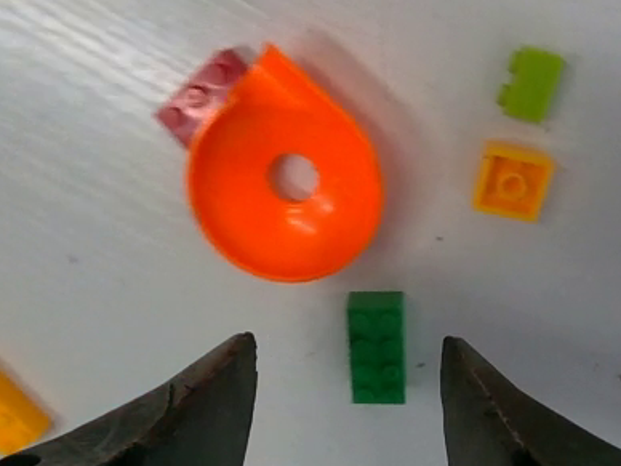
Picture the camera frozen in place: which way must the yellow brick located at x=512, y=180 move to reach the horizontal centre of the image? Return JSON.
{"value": "left"}
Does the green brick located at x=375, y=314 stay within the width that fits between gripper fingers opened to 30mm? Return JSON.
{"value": true}
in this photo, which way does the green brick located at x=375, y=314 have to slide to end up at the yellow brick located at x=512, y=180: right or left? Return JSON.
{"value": "right"}
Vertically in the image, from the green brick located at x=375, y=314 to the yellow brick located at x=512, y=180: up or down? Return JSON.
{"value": "up"}
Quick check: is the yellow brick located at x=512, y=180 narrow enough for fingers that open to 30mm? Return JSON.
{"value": true}
